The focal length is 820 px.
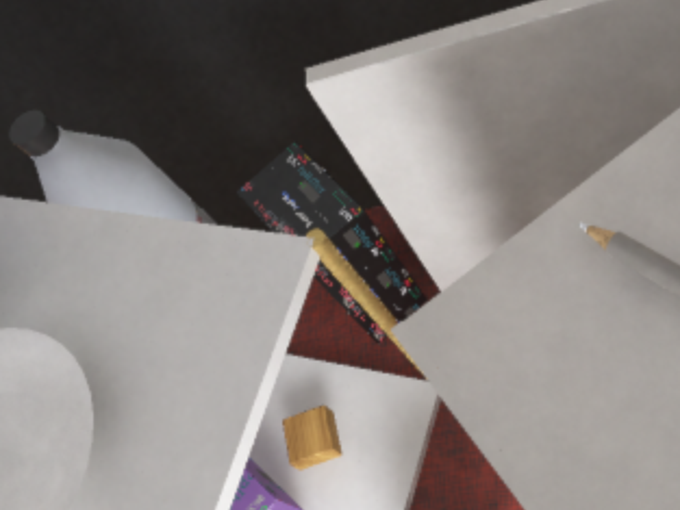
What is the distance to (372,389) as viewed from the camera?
0.769m

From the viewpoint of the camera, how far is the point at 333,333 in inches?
32.65

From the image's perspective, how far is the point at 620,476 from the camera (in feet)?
1.111

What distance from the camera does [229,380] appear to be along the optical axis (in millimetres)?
492

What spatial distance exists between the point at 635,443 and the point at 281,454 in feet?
1.578

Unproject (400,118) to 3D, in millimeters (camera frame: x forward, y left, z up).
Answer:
(545, -40, 89)

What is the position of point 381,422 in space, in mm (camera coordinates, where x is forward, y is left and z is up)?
(750, -37, -155)

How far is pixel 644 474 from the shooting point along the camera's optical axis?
13.19 inches

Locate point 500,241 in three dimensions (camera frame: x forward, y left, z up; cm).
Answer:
(68.7, -13.6, 1.1)

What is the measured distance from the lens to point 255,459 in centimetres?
78.3

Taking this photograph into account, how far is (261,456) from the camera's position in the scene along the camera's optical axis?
78.1 cm

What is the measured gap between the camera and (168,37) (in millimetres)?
949

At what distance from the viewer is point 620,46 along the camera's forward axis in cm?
49.3
